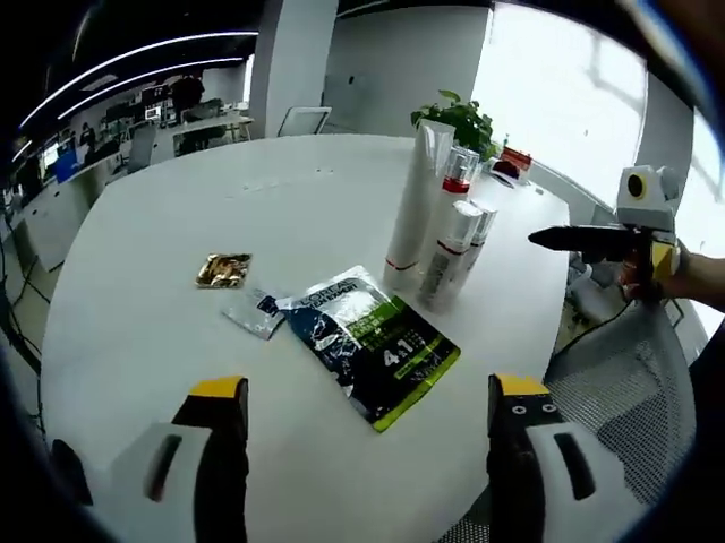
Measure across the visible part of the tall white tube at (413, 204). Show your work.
True size: about 3.0 cm
Edges: (401, 201), (431, 209)
Apparent size = sqrt((431 - 401)^2 + (209 - 201)^2) = 31 px
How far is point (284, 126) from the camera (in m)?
0.975
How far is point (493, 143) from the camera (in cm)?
86.8
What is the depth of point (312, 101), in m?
2.394
